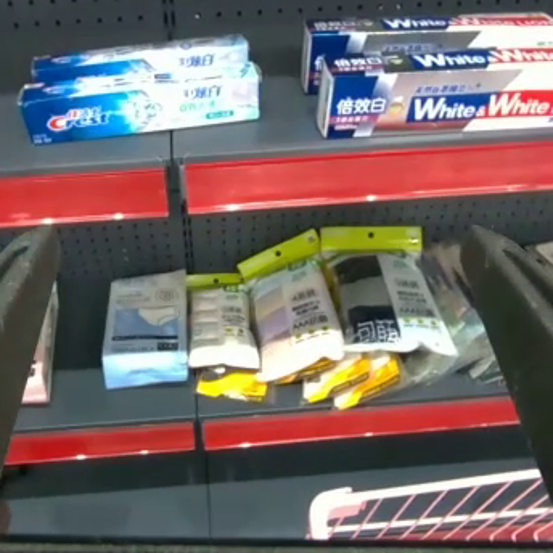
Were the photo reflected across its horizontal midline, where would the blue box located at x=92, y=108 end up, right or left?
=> Left.
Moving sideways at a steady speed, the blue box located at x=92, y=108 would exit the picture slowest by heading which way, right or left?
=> Right.
